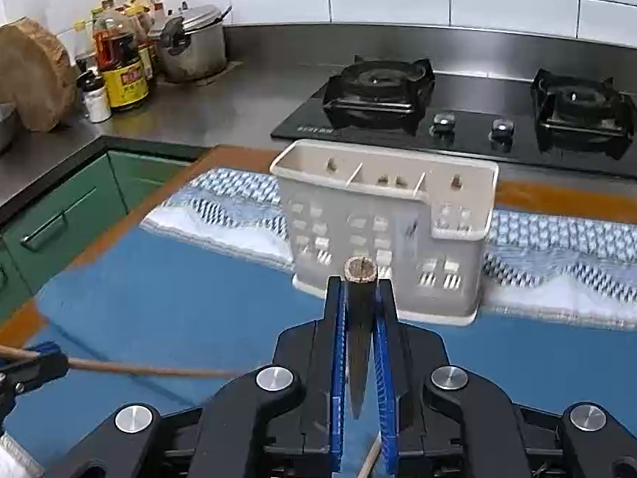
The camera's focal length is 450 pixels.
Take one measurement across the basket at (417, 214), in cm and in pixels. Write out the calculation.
Real span ~ 18.2 cm
Opposite edges: (285, 220), (484, 245)
Span in pixels = sqrt((484 - 285)**2 + (245 - 220)**2) = 201 px
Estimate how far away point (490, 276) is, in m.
0.456
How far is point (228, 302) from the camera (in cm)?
44.9
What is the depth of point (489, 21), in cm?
104.6
